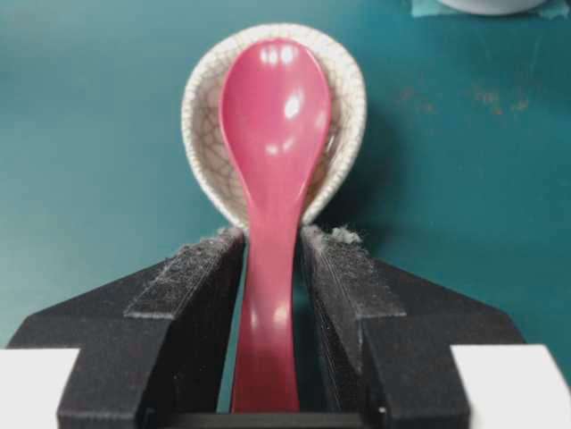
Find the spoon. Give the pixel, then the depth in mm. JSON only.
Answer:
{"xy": [271, 179], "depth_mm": 191}

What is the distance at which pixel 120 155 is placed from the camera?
0.743 ft

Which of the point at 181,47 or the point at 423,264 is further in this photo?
the point at 181,47

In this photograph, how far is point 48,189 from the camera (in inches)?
8.68

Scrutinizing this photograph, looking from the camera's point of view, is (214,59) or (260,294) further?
(214,59)

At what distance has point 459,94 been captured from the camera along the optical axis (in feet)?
0.755

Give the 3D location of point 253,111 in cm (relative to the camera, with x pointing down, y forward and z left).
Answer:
(-4.0, 20.5, 1.0)

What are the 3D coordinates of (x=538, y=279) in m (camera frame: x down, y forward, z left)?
(0.018, 0.187, -0.083)

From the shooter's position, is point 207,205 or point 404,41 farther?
point 404,41

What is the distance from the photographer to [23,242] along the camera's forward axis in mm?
209

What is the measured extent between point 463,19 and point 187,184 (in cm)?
14.1

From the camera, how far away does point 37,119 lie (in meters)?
0.240

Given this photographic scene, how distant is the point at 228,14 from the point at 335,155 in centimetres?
10.9

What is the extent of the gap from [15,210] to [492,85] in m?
0.191

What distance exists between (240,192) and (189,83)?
0.147ft

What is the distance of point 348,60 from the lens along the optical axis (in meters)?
0.203

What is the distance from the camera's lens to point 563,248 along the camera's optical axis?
192 millimetres

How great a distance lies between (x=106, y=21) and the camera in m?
0.269
